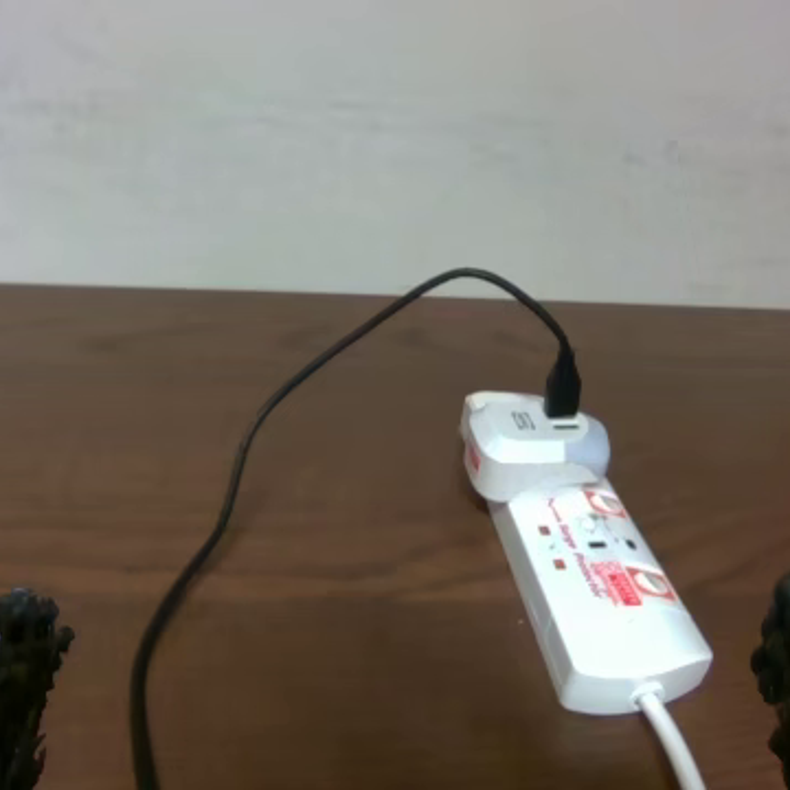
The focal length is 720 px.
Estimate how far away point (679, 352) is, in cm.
58.0
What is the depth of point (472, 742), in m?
0.265
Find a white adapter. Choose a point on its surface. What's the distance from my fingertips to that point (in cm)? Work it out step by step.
Where the fingertips would meet: at (389, 653), depth ≈ 9.5 cm
White adapter: at (624, 646), depth ≈ 27.8 cm
Ahead = object depth − fingertip depth = 27.8 − 9.5 = 18.3 cm
Right of the fingertips ≈ 9.2 cm
Down from the fingertips ≈ 6.5 cm
Distance = √(ahead² + right² + down²) = √(18.3² + 9.2² + 6.5²) = 21.5 cm
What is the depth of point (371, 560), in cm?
34.5
